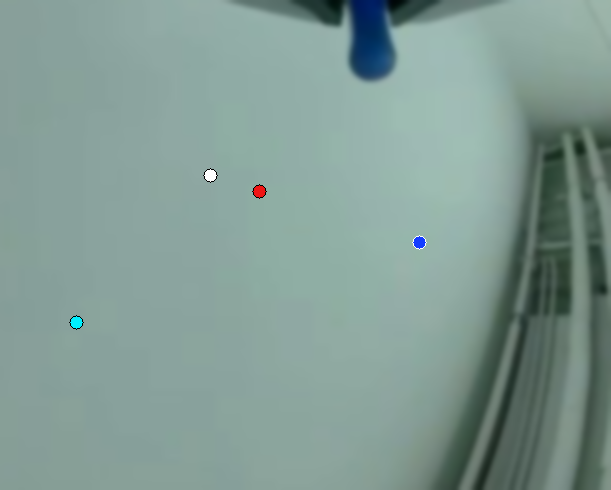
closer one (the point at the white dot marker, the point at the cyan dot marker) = point at the cyan dot marker
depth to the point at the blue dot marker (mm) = 832
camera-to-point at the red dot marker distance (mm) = 523
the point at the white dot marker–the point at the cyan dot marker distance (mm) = 275
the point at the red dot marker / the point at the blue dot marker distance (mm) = 510
